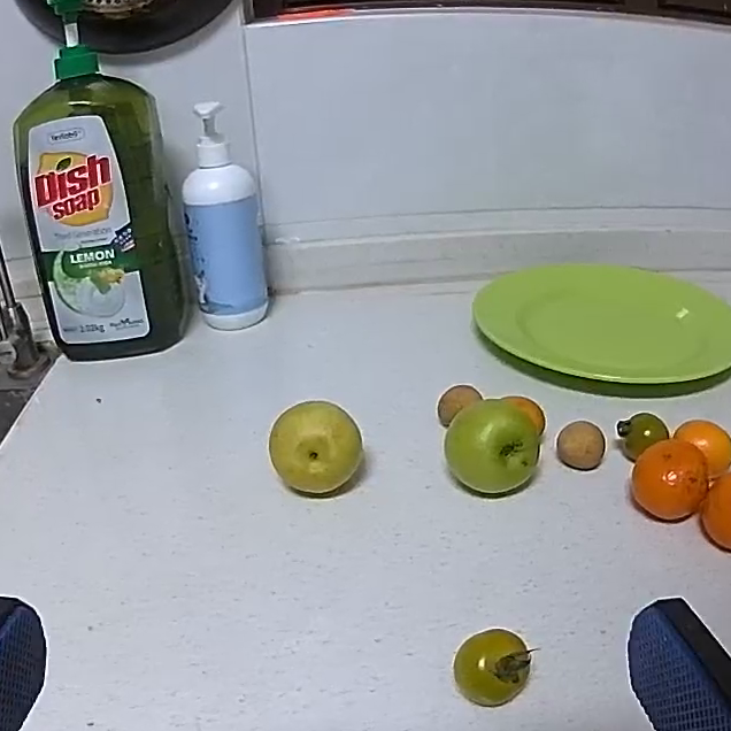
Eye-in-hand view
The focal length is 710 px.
Judging by the image, which way, down or up, should the yellow apple at column 314, row 447 go to reach the green plate at column 610, row 326? Up
The small yellow-green tomato at column 492, row 666 is the goal; which way does the green plate at column 610, row 326 move relative to the camera: farther or closer? Closer
The green apple at column 492, row 445 is the target. Which way does the green plate at column 610, row 326 have to move in the image to reach it, right or left? Left
